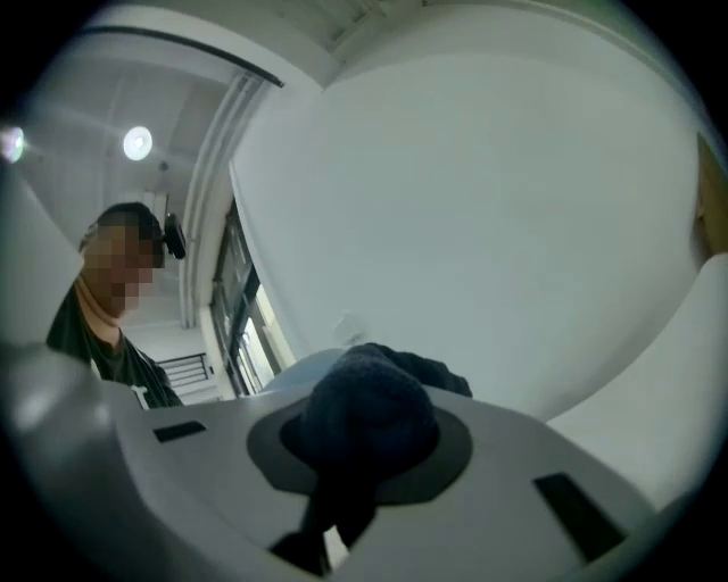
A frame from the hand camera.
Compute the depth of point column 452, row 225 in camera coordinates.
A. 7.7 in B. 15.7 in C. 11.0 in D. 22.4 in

B.

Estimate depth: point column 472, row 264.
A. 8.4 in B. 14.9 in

B.

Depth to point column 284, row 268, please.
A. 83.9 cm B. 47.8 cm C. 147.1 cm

A.

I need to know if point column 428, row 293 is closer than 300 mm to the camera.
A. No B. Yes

A.

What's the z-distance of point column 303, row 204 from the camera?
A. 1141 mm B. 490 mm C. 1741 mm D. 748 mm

D.

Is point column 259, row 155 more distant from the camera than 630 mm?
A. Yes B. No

A.

